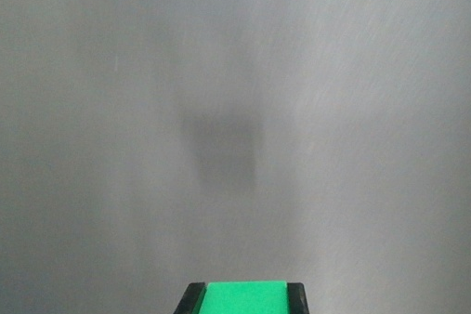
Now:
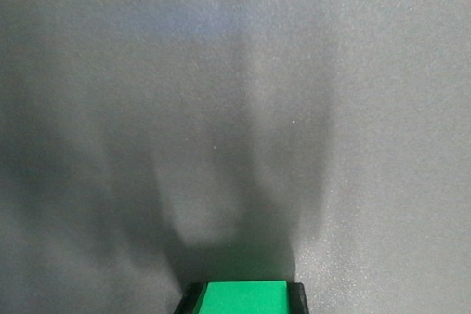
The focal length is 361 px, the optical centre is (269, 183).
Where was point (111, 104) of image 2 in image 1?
out of view
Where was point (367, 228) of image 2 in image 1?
out of view
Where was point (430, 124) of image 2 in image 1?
out of view
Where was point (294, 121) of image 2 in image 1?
out of view
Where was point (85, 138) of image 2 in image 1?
out of view
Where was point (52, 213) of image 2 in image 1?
out of view
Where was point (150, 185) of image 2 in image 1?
out of view
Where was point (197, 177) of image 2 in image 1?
out of view
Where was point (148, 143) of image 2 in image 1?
out of view
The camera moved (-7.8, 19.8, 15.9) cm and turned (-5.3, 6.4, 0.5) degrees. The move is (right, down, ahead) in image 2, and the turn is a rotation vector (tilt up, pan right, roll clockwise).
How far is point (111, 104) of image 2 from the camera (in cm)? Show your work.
Same point in image 1: out of view, so can't triangulate
Estimated depth ≈ 13.5 cm
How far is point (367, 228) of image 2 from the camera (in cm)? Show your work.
Same point in image 1: out of view, so can't triangulate
Estimated depth ≈ 15.8 cm
